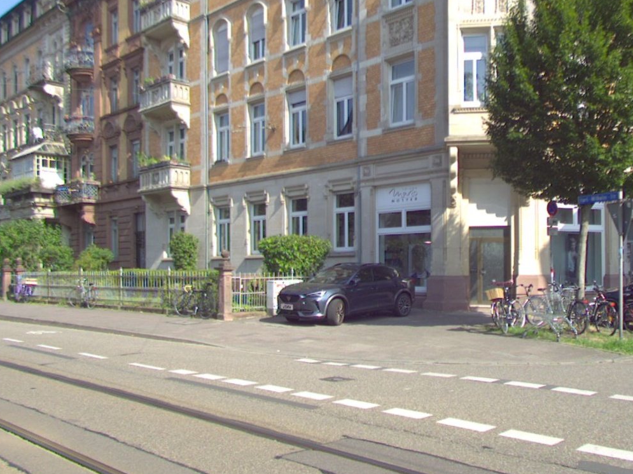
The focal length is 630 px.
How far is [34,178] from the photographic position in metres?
38.0

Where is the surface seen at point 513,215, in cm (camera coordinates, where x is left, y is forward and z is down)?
(-607, 1908, -66)

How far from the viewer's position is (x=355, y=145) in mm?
22312

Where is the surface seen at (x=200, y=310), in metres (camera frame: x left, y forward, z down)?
(3.25, 18.14, 2.03)

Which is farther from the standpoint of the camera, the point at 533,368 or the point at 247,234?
the point at 247,234

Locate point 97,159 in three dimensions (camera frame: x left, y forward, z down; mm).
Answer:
(12145, 36831, -4177)

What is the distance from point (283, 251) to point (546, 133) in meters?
9.33

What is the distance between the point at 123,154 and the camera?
34.9 meters

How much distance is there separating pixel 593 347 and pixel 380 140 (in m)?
11.7

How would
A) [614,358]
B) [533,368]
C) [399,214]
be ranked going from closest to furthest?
1. [533,368]
2. [614,358]
3. [399,214]

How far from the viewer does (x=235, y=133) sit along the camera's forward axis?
90.1 feet

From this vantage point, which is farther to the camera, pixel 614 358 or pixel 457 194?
pixel 457 194

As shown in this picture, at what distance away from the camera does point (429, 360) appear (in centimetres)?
1067

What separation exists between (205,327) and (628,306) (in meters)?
10.0

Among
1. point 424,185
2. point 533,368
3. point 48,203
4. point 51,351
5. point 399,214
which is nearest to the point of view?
point 533,368

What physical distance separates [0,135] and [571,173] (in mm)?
45861

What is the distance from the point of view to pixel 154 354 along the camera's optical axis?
1162 centimetres

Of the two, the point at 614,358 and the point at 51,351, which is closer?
the point at 614,358

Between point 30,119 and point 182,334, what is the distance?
34994 mm

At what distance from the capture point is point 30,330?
1743cm

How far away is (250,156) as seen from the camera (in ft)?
88.5

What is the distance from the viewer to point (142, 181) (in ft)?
102

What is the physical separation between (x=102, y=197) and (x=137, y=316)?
1879cm
